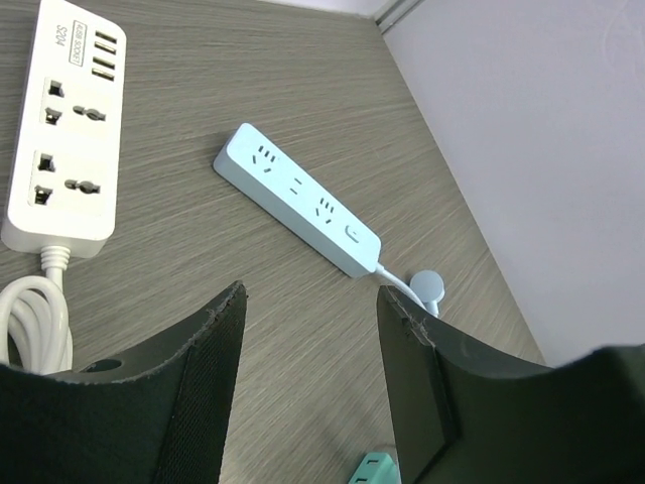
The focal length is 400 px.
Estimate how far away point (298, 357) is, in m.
0.32
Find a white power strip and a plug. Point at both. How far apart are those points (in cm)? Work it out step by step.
White power strip: pixel (61, 206), depth ≈ 21.0 cm
Plug: pixel (249, 160), depth ≈ 31.3 cm
Difference in the image plane ≈ 9.3 cm
Depth difference = 31.3 - 21.0 = 10.3 cm
Total distance = √(difference in the image plane² + depth difference²) = √(9.3² + 10.3²) = 13.9 cm
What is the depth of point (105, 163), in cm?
23.3
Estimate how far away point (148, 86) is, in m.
0.30
